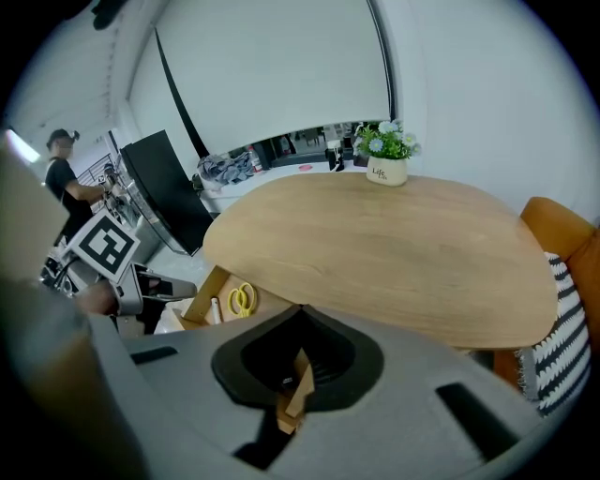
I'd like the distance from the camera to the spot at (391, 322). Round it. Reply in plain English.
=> The spot at (391, 322) is at a depth of 0.14m.
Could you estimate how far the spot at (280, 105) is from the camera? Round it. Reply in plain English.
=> Seen from the camera, the spot at (280, 105) lies at a depth of 0.66m.
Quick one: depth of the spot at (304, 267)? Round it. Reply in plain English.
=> The estimated depth of the spot at (304, 267) from the camera is 0.23m.
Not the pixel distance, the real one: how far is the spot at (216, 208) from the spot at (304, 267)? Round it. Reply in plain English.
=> In the real scene, the spot at (216, 208) and the spot at (304, 267) are separated by 1.51m, point to point.
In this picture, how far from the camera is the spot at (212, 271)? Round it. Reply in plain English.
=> The spot at (212, 271) is at a depth of 0.35m.
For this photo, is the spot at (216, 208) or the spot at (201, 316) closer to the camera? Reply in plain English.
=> The nearer to the camera, of the spot at (216, 208) and the spot at (201, 316), is the spot at (201, 316).
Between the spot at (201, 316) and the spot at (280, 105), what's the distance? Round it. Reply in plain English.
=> The vector from the spot at (201, 316) to the spot at (280, 105) has a length of 1.07m.
